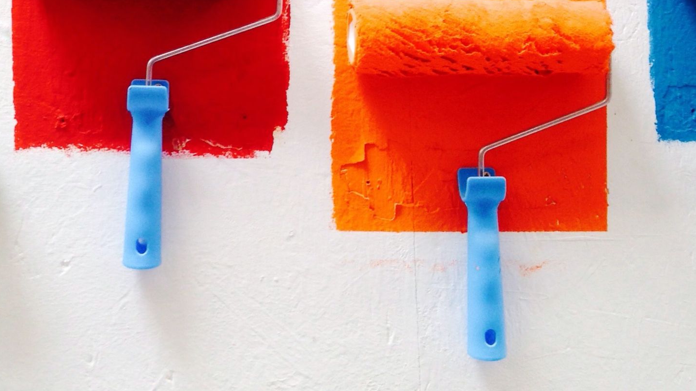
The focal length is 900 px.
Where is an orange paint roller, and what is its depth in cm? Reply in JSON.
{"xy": [480, 54], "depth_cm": 61.8}
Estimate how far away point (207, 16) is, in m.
0.66
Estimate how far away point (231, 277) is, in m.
0.66
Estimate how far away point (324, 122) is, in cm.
66.7
